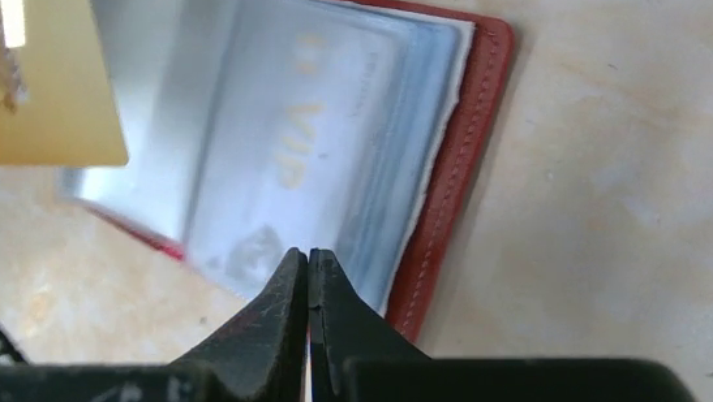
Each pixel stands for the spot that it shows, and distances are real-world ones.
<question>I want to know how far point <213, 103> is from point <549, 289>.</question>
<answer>11.6 cm.</answer>
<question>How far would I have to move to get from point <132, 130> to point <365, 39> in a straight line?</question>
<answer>9.7 cm.</answer>
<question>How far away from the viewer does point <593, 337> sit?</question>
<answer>14.2 cm.</answer>
